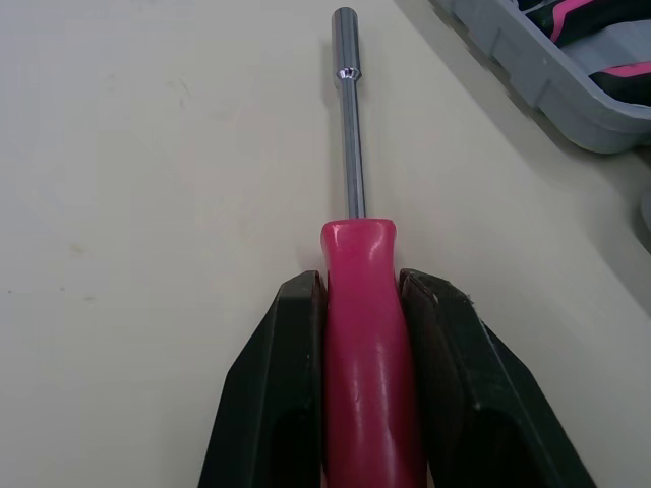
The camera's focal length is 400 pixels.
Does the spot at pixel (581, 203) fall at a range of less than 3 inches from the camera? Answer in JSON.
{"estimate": false}
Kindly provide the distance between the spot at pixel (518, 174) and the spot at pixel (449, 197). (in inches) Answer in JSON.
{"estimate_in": 0.9}
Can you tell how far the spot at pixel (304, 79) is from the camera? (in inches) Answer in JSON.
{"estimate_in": 5.4}
